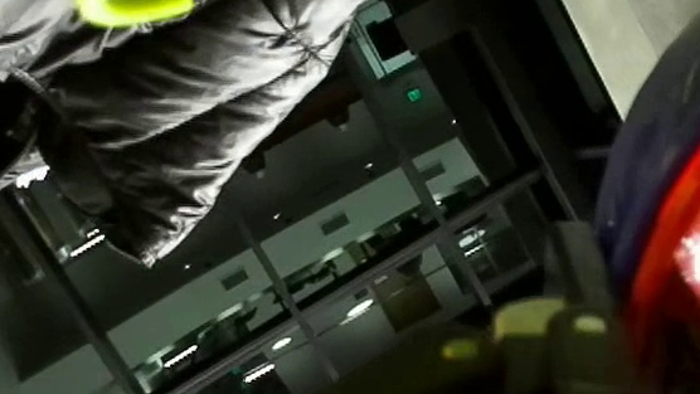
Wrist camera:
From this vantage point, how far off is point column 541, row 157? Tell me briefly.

Point column 541, row 157 has a depth from the camera of 471.5 cm.

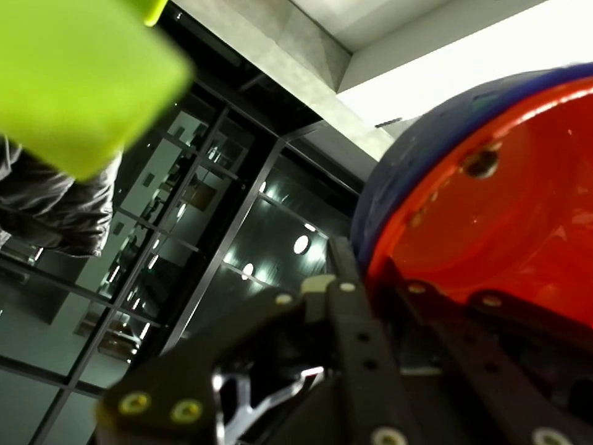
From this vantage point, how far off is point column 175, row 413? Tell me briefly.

Point column 175, row 413 has a depth from the camera of 8.3 cm.

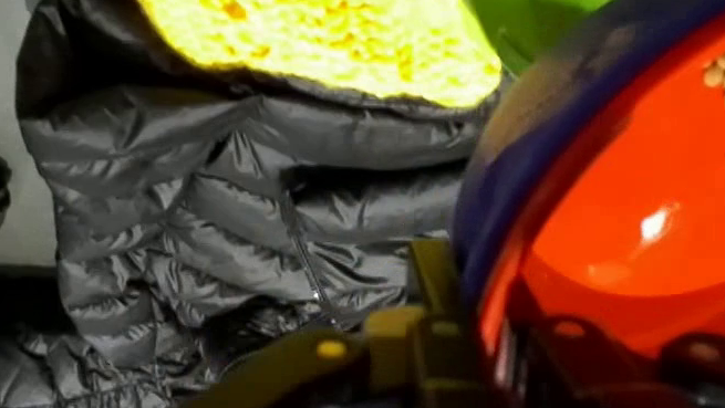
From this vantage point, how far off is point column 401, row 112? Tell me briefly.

Point column 401, row 112 has a depth from the camera of 35.0 cm.

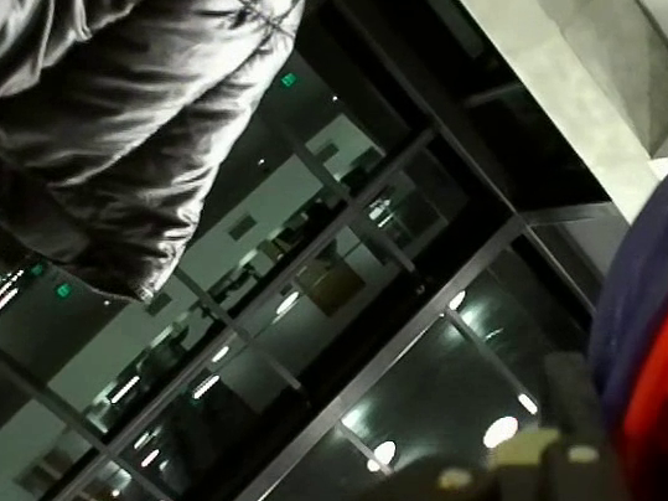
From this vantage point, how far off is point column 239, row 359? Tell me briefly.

Point column 239, row 359 has a depth from the camera of 475.8 cm.

